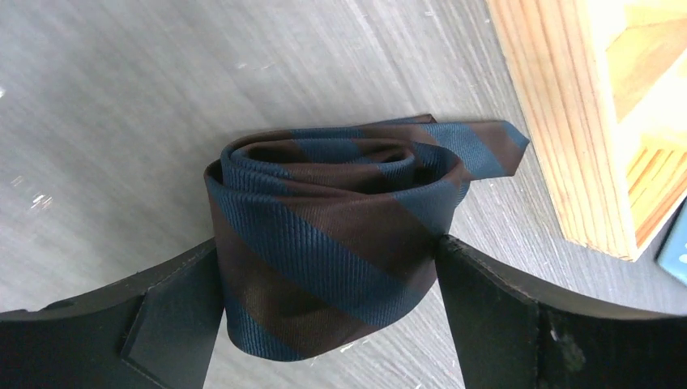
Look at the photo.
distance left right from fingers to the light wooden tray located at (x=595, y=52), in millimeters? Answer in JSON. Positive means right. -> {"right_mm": 123}
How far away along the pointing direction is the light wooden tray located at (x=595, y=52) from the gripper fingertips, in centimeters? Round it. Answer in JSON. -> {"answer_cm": 7}
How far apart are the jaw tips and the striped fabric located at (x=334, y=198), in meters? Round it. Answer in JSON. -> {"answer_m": 0.05}
